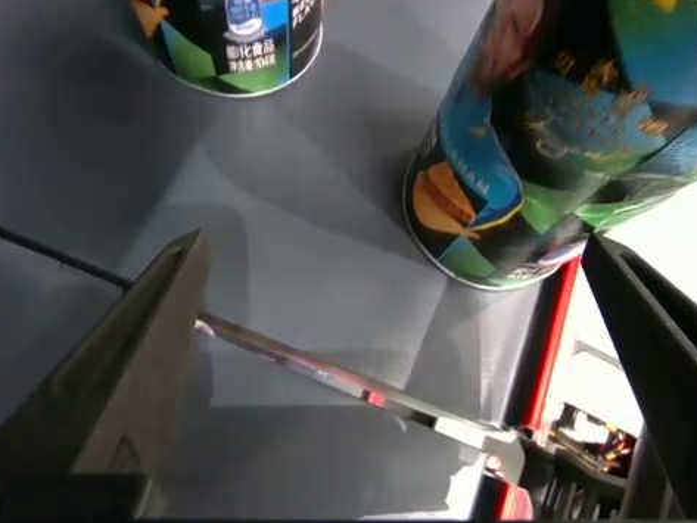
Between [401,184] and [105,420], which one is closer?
[105,420]

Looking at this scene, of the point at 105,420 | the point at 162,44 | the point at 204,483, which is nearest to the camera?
the point at 105,420

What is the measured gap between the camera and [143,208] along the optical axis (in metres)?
0.170

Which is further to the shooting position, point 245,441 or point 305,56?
point 305,56

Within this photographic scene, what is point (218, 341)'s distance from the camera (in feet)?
0.519

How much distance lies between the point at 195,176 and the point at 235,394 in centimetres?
7.8

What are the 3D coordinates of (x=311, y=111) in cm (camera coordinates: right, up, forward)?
(-1.4, 5.7, 18.9)

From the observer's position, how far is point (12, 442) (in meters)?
0.070

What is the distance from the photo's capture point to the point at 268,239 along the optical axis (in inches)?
6.73

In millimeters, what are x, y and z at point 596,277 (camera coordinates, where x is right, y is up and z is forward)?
(62, -4, 120)

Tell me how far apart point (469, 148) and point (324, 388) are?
0.281 feet

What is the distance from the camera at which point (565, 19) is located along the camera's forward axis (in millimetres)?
86

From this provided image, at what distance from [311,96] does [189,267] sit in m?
0.104

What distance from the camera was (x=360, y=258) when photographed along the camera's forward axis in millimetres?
172

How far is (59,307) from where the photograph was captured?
0.516 feet

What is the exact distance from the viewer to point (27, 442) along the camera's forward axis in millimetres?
70

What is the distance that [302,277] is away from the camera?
0.168 metres

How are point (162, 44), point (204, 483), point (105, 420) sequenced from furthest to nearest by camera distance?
point (162, 44) > point (204, 483) > point (105, 420)

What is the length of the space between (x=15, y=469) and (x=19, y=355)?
0.332 ft

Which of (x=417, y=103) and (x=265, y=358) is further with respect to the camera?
(x=417, y=103)

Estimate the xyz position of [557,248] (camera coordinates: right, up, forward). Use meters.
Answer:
(0.060, 0.004, 0.139)

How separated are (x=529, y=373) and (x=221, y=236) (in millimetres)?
117

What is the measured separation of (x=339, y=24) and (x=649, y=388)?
177 mm
